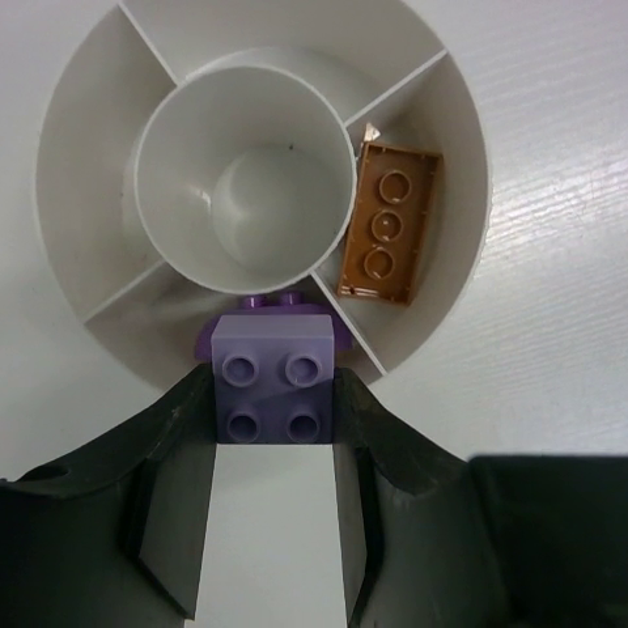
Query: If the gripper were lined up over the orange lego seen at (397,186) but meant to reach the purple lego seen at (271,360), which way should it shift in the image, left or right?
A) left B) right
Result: A
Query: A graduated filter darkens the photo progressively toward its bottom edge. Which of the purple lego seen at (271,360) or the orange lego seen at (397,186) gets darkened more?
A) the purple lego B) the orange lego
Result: A
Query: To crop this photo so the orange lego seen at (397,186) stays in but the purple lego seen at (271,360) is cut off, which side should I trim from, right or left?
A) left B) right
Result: A
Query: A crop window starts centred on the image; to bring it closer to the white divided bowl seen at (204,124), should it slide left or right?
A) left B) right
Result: A
